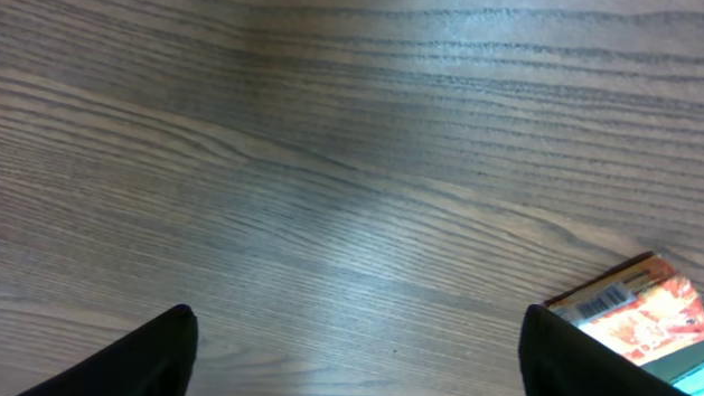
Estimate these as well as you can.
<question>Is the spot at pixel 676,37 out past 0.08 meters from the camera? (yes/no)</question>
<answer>yes</answer>
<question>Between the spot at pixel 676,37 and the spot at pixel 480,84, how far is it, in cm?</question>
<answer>8.9</answer>
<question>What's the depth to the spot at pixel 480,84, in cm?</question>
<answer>17.9</answer>
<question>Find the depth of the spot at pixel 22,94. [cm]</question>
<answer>19.3</answer>
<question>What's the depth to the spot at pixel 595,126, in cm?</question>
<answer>18.5</answer>
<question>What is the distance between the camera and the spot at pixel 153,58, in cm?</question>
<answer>18.1</answer>
